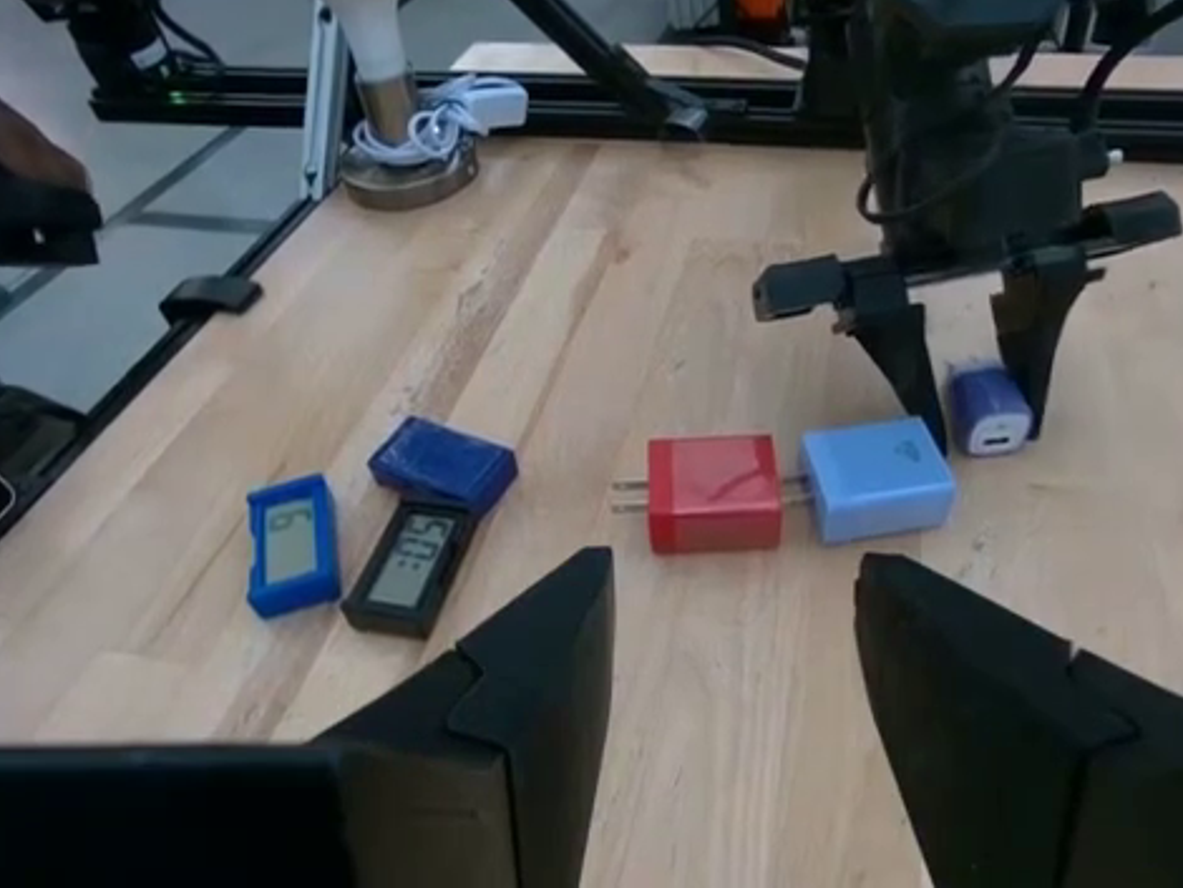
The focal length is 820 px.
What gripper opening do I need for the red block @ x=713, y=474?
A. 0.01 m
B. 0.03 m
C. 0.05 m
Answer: C
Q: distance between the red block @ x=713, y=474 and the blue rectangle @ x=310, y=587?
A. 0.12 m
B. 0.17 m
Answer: B
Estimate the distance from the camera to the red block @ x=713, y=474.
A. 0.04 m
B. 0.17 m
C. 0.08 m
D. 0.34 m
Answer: D
